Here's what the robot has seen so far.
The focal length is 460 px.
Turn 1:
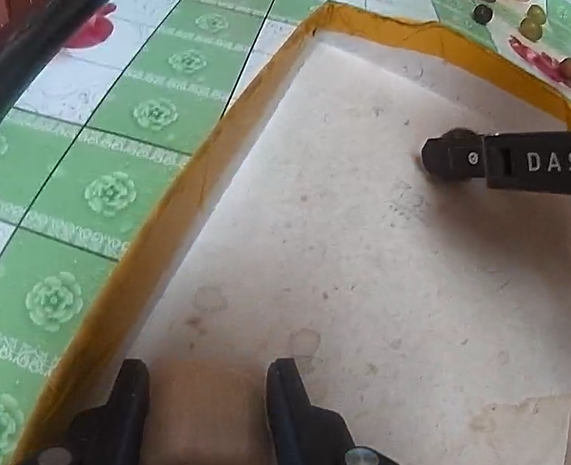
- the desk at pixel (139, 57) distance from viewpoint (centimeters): 23
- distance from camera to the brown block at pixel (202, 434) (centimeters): 9
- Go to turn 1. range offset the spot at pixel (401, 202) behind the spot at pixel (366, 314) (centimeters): 4
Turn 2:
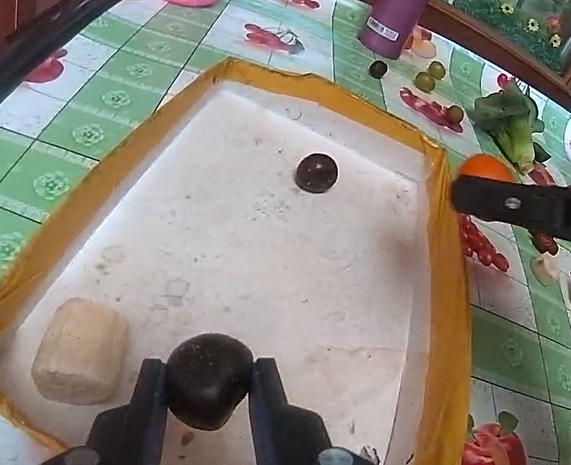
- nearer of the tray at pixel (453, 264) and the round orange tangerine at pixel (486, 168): round orange tangerine
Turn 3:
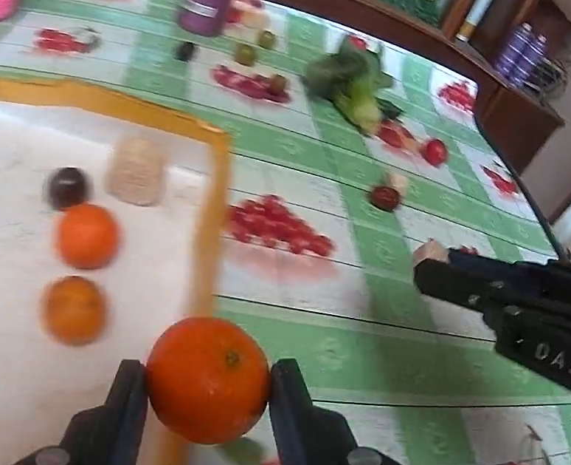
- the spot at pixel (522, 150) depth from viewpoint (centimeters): 162
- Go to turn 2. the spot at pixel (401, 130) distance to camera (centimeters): 34
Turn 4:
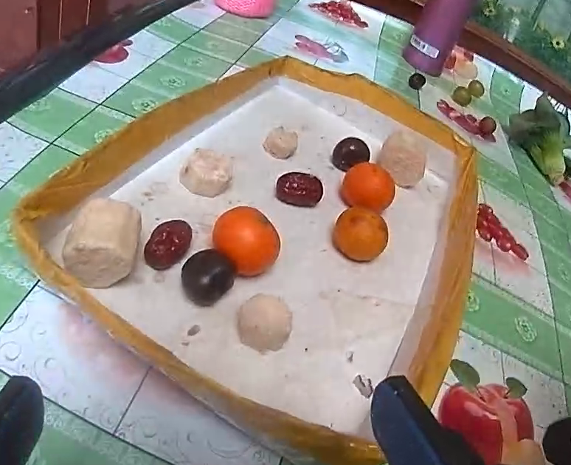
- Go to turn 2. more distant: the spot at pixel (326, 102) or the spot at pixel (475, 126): spot at pixel (475, 126)
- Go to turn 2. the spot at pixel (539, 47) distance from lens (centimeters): 129
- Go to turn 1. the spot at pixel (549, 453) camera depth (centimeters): 15
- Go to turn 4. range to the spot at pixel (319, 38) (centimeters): 54
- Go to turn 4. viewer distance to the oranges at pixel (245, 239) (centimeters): 22
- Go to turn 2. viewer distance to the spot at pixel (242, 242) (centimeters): 25
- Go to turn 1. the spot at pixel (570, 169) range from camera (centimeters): 11
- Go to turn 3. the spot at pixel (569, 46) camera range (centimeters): 149
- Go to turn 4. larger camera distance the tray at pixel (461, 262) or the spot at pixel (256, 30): spot at pixel (256, 30)
